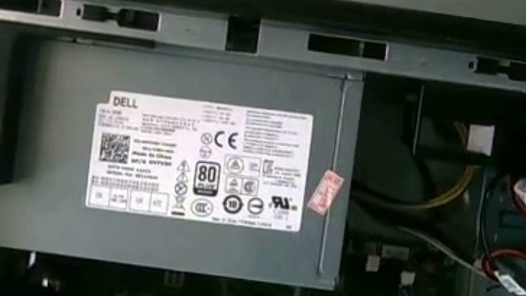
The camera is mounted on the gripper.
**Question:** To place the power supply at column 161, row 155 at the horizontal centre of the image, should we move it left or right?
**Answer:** right

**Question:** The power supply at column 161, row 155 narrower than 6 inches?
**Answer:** yep

